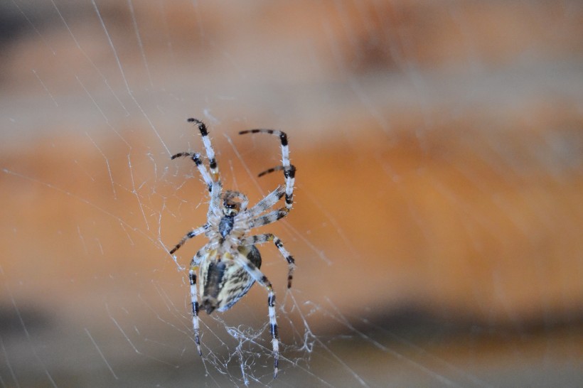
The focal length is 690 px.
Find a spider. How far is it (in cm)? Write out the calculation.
Pixel: (236, 239)
Edges: (242, 131), (274, 376)
Size in pixels = √((274 - 242)² + (376 - 131)²) = 247 px
Real size ≈ 3.2 cm
Distance = focal length × real size / size in pixels = 690 × 3.2 / 247 = 8.9 cm
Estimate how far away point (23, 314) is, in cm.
9.8
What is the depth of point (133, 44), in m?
0.098
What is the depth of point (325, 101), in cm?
9.9
